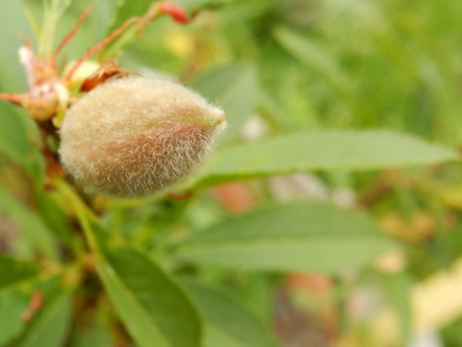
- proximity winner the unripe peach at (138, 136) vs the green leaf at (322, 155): The unripe peach
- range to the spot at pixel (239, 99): 0.18 m
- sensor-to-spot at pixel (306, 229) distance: 0.19 m
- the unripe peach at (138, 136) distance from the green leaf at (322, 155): 0.04 m
